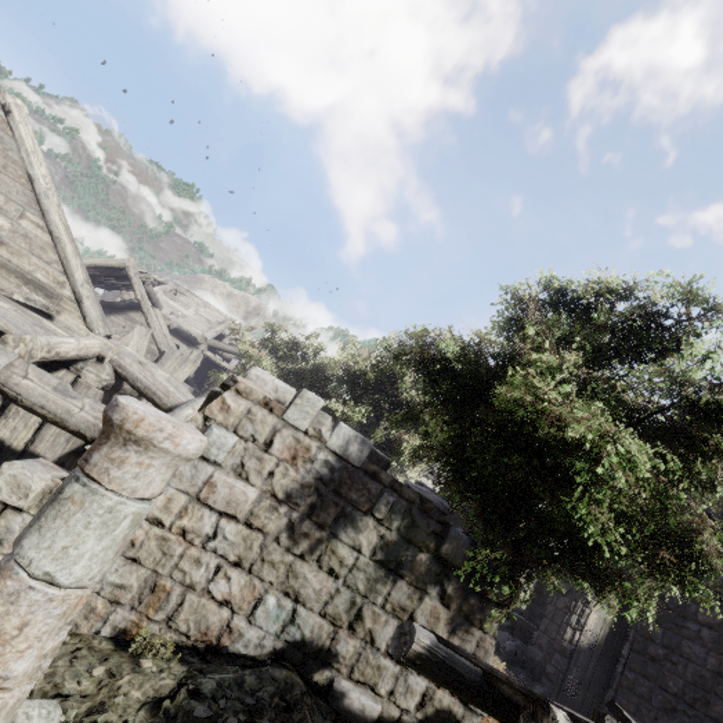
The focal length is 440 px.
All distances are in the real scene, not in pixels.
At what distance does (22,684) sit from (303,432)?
3.45m

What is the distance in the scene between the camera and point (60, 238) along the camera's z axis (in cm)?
886

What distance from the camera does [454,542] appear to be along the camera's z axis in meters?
5.67

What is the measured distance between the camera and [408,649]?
336 cm

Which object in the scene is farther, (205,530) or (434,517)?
(434,517)

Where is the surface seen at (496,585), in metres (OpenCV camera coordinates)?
(1.76, 2.91, 5.73)

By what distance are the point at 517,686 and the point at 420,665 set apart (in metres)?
0.88

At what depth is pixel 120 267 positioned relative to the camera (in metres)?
17.9

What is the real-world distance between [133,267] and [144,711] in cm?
1752

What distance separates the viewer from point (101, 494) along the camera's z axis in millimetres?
2373

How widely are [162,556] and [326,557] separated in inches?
72.3

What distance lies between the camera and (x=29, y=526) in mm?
2380

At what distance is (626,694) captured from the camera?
10.6 m

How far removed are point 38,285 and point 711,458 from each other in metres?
12.3

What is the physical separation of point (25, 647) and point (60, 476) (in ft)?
10.0

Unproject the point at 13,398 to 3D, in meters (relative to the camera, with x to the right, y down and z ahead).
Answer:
(-5.01, 0.55, 6.32)

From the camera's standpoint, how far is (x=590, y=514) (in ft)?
14.9

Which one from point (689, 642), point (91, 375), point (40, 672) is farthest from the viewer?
point (689, 642)

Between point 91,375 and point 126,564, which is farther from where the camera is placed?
point 91,375

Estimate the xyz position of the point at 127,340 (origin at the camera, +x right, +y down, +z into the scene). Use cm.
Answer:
(-738, -63, 1391)

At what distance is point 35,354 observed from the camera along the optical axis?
6.64 m

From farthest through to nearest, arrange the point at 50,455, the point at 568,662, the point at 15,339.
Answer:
1. the point at 568,662
2. the point at 50,455
3. the point at 15,339

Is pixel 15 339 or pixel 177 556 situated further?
pixel 15 339
